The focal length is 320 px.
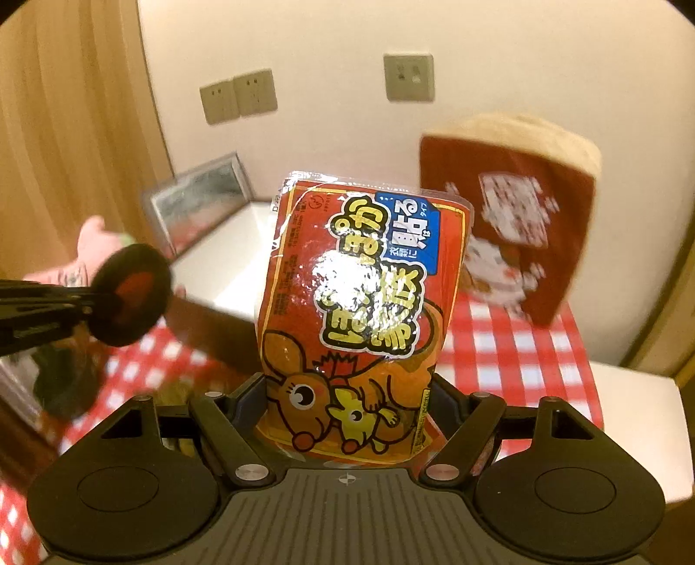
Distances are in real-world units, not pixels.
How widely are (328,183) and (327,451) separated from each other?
0.395 ft

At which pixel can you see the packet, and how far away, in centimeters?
(361, 304), 13.2 centimeters

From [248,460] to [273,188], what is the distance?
0.671 m

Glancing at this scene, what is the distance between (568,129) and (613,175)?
0.476ft

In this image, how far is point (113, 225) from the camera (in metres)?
0.512

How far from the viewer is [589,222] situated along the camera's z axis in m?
0.267

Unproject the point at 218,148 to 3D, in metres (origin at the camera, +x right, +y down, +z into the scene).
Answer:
(-0.281, -0.332, 0.612)

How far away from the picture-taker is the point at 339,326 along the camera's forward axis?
0.132 meters

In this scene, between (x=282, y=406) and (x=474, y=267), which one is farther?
(x=474, y=267)

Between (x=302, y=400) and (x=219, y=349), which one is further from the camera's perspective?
(x=219, y=349)

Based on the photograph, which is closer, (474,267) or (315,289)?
(315,289)

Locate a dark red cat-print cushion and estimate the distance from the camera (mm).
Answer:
[513, 209], 330 mm

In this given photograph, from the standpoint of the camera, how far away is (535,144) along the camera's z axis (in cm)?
29.0

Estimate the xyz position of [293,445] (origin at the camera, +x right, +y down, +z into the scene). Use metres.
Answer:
(-0.023, 0.063, 0.130)

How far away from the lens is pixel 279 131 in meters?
0.569

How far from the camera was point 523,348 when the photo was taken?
366mm

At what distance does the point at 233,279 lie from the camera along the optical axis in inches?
20.83

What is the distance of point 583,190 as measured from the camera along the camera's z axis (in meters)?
0.254

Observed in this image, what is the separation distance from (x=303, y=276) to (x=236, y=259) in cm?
42.8
